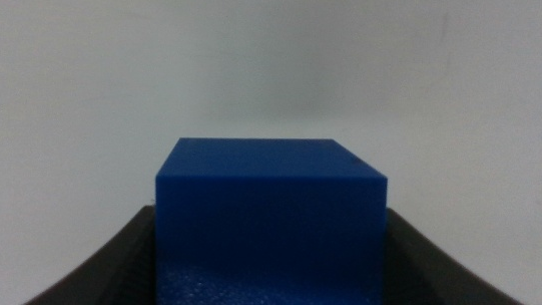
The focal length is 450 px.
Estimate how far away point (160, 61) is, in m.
0.213
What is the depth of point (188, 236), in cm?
10.9
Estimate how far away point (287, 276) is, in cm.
11.2
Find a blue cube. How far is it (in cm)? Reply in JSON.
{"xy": [271, 204], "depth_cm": 11.2}
